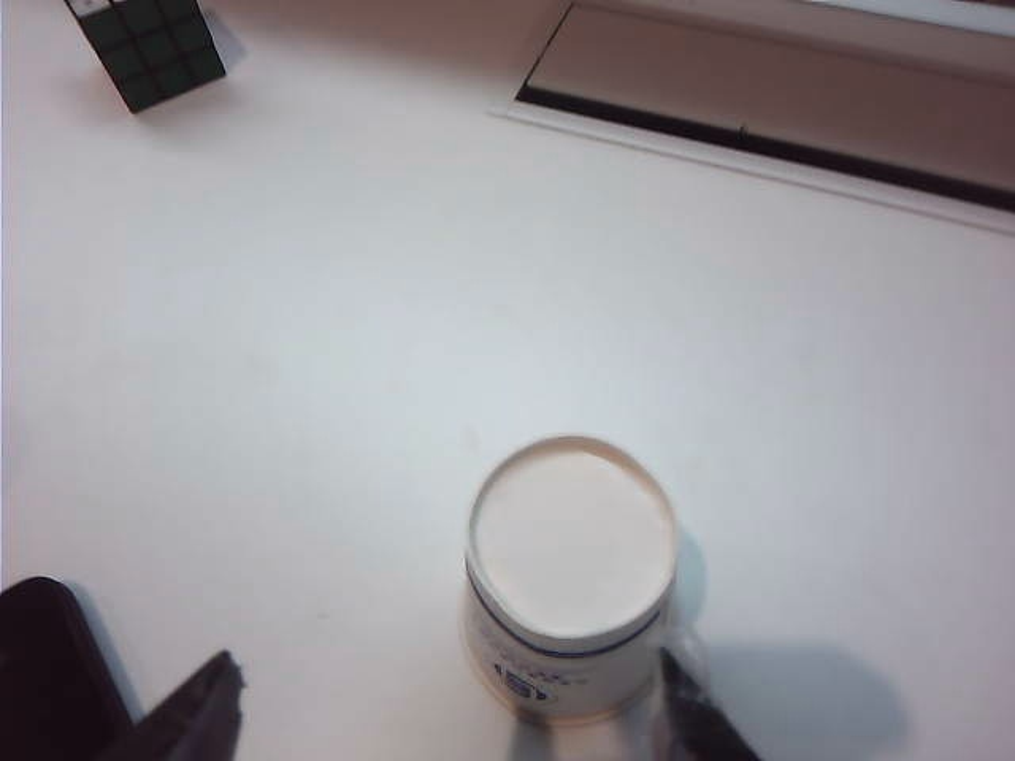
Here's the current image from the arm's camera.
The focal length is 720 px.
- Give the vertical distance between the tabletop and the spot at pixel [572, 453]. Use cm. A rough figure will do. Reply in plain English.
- Its height is 8 centimeters.
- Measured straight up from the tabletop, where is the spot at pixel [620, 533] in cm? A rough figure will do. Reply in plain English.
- It's 8 centimeters up.
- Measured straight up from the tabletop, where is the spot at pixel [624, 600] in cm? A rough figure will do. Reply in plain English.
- It's 9 centimeters up.
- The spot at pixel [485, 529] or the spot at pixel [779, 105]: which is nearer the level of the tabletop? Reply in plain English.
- The spot at pixel [779, 105] is lower.
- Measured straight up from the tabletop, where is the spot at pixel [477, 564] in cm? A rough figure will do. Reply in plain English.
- It's 8 centimeters up.
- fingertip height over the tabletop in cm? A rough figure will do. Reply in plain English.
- The tips are 16 centimeters up.
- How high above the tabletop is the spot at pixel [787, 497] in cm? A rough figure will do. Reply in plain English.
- It's 0 centimeters up.
